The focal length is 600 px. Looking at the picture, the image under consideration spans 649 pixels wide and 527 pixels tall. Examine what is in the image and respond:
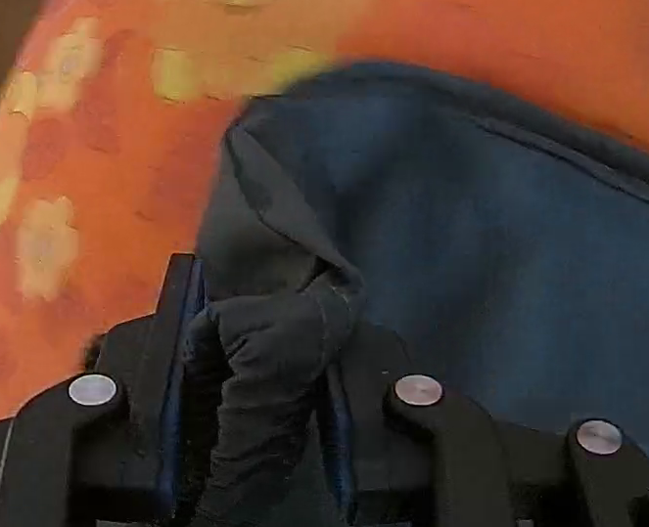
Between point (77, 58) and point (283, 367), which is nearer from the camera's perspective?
point (283, 367)

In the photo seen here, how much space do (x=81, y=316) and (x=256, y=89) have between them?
14.7 cm

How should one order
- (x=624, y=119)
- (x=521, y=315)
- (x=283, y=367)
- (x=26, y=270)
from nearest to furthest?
(x=283, y=367), (x=521, y=315), (x=624, y=119), (x=26, y=270)

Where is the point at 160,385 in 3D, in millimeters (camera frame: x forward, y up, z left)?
(77, -17, 21)

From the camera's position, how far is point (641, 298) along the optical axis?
13.5 cm

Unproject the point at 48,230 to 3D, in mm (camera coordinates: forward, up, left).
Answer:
(322, 15, 157)

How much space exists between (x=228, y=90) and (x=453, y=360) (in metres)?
0.169

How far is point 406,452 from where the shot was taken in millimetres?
74

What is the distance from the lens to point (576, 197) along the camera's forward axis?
147 millimetres

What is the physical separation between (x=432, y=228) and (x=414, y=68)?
0.067 m

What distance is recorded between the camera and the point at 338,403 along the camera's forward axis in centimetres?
8.0

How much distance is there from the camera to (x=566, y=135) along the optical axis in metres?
0.155

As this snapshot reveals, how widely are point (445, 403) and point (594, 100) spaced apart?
137 mm

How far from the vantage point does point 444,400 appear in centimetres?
7.8

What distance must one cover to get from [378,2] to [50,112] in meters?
0.230

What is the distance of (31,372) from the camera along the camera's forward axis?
309 mm

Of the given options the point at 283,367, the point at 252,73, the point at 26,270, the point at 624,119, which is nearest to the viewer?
the point at 283,367

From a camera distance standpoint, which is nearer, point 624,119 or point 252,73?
point 624,119

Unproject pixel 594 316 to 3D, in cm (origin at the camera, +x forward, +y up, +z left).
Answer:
(13.9, -1.6, -6.7)

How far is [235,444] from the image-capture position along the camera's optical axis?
0.303 feet

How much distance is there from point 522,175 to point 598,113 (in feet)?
0.147

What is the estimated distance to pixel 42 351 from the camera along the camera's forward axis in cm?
30.7
